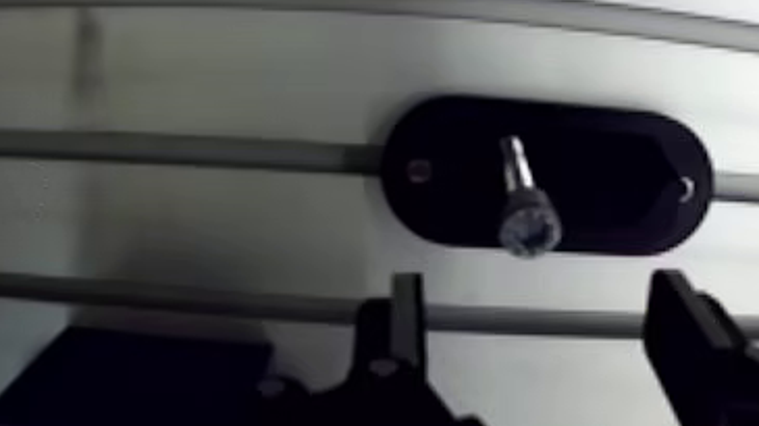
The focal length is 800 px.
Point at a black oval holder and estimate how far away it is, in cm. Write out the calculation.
Location: (629, 179)
Endpoints: (379, 164), (712, 195)
Size in the image = √((712 − 379)² + (195 − 164)²) = 334 px
Real size ≈ 10.5 cm
Distance from the camera = focal length × real size ÷ size in the image = 800 × 10.5 ÷ 334 = 25.1 cm
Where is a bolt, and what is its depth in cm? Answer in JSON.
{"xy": [525, 200], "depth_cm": 19.8}
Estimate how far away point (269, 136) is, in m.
0.243
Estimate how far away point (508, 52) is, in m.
0.238
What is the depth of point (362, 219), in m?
0.251
